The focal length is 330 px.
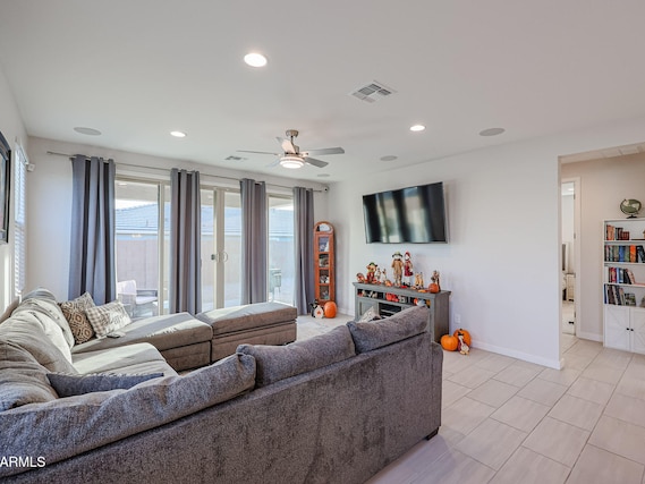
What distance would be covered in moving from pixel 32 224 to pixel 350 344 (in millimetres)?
3992

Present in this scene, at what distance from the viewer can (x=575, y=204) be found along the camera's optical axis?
4.54 metres

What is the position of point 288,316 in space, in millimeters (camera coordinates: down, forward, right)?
(963, 4248, -435)

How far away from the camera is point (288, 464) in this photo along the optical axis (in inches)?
59.8

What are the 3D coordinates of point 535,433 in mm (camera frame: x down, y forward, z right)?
(1380, 2358, 1536)

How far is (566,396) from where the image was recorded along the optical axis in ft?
9.58

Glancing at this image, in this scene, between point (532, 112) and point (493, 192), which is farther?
point (493, 192)

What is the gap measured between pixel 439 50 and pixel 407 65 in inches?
9.0

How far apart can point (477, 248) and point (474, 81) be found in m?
2.43

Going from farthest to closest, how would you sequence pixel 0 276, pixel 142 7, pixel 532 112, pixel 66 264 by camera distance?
1. pixel 66 264
2. pixel 532 112
3. pixel 0 276
4. pixel 142 7

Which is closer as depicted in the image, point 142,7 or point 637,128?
point 142,7

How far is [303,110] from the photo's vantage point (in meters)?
2.93

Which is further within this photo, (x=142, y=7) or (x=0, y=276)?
(x=0, y=276)

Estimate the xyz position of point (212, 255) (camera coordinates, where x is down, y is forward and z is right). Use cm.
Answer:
(21, 520, -172)

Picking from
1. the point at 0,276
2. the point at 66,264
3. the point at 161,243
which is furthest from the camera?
the point at 161,243

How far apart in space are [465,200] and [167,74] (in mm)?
3665

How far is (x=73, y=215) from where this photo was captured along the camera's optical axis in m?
3.94

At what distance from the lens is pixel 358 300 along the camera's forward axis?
536 cm

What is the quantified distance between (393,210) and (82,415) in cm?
452

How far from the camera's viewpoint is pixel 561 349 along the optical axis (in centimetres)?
378

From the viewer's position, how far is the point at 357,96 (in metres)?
2.66

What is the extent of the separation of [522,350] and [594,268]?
168cm

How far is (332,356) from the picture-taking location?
5.83 feet
